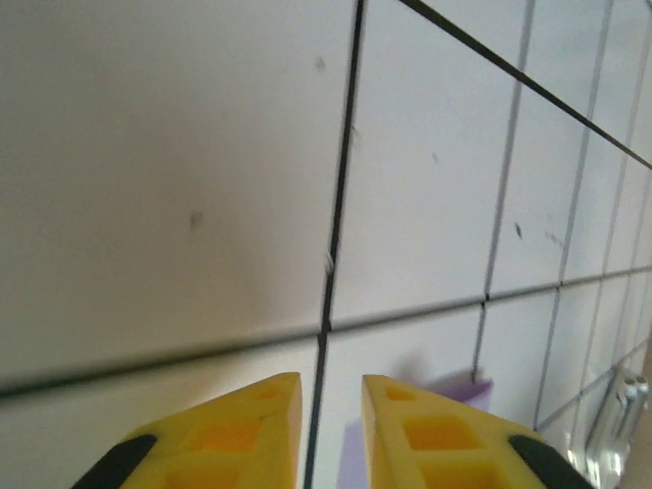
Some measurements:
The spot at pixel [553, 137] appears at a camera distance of 20.8 cm.
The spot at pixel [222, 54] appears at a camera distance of 8.4 cm.
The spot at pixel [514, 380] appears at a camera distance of 22.6 cm.
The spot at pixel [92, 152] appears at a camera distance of 7.1 cm.
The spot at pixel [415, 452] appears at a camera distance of 6.0 cm.
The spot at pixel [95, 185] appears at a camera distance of 7.2 cm.
